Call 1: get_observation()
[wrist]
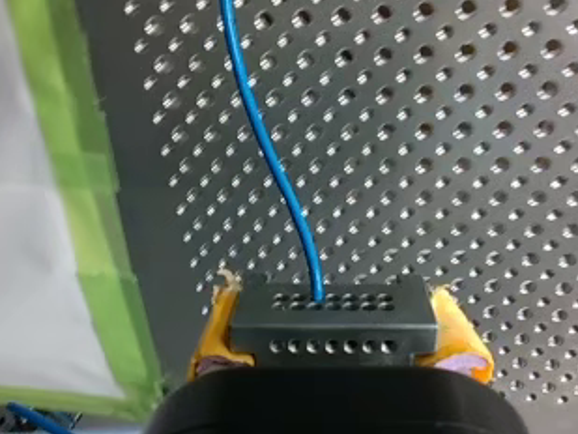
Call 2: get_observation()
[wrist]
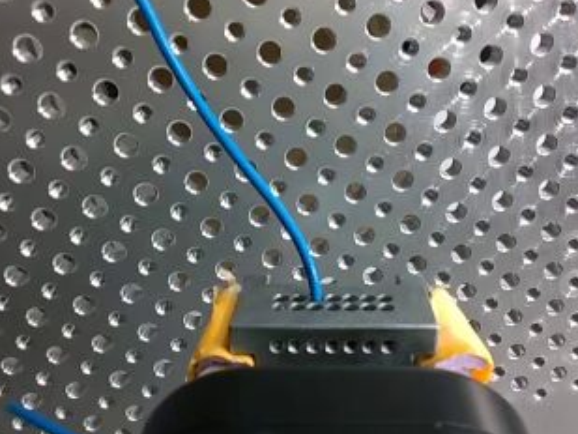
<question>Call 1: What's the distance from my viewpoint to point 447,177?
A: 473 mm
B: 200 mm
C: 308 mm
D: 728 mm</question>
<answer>C</answer>
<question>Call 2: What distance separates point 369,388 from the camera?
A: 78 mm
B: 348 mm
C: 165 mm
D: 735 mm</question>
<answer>A</answer>
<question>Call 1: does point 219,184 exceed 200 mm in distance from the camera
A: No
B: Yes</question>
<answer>B</answer>
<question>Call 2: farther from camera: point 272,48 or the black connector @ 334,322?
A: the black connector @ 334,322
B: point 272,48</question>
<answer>B</answer>
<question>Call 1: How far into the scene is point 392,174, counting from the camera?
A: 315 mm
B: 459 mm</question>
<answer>A</answer>
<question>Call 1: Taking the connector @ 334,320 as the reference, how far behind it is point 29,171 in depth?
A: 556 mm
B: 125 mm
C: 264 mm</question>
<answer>C</answer>
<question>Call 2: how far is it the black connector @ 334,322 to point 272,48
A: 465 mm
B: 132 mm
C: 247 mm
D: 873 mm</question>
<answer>B</answer>
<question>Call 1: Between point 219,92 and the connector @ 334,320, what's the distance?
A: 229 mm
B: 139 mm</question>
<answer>A</answer>
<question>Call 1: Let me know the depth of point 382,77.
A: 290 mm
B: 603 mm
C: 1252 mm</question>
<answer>A</answer>
